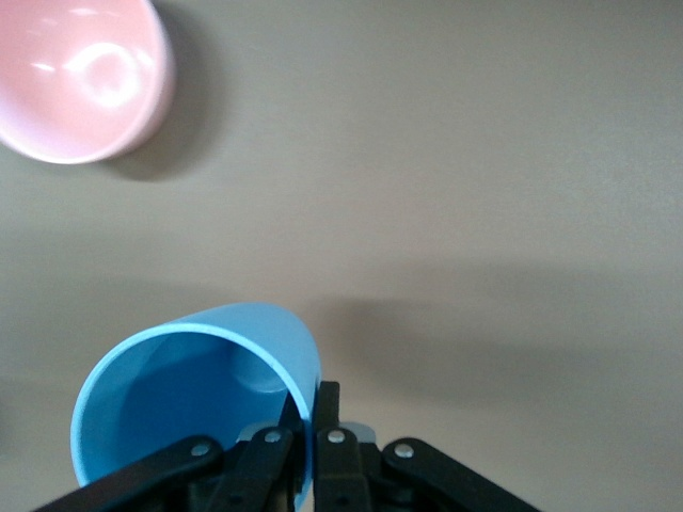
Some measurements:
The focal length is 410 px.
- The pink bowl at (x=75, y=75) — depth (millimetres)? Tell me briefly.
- The depth of the pink bowl at (x=75, y=75) is 297 mm.
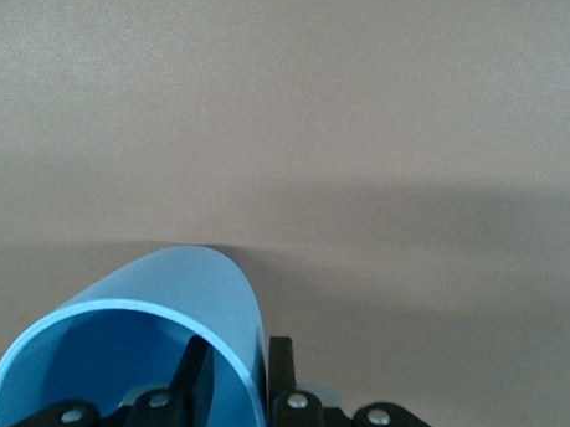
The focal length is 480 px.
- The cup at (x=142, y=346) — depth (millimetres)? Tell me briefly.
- The depth of the cup at (x=142, y=346) is 219 mm.
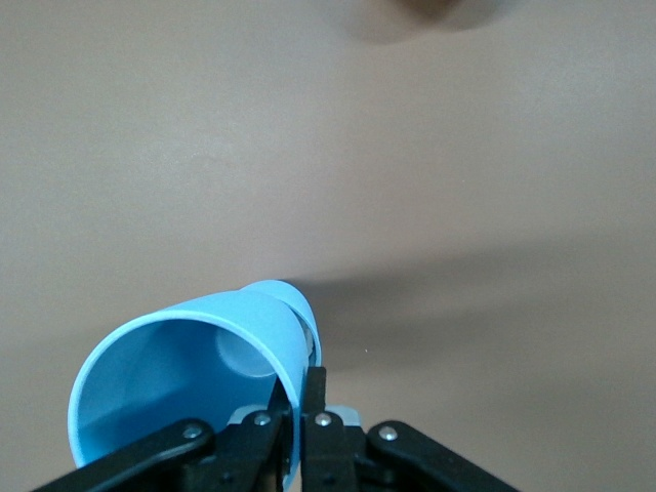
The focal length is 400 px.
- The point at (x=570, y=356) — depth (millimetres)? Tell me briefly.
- The depth of the point at (x=570, y=356) is 358 mm.
